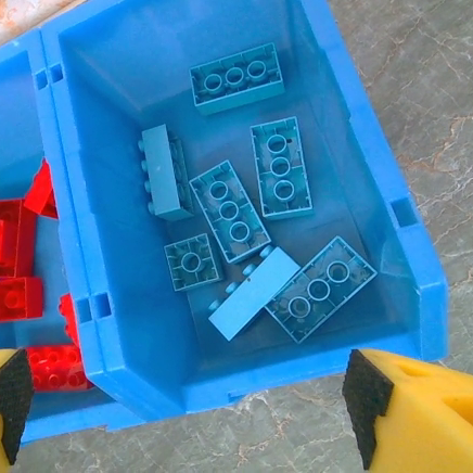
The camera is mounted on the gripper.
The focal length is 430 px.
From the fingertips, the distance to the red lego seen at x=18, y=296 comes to 10.5 in.
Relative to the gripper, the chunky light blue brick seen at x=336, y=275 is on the right.
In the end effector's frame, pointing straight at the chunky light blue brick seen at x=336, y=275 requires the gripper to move down.
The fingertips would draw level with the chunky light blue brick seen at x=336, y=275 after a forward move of 5.7 in.
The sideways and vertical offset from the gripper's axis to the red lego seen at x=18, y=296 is 5.1 in left and 5.1 in down.
